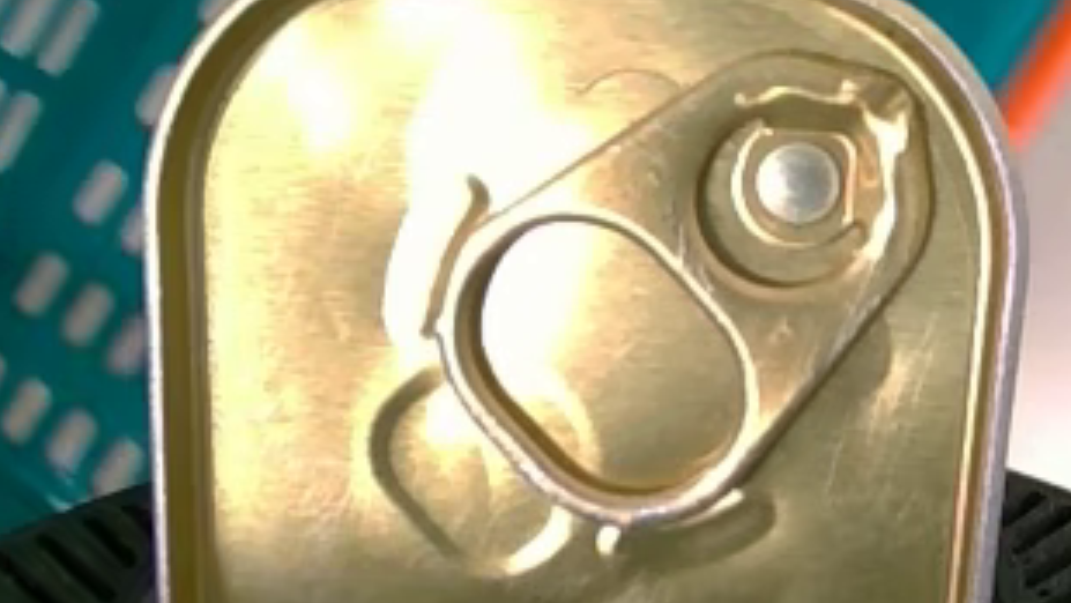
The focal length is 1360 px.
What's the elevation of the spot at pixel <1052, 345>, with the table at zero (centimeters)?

0.0 cm.

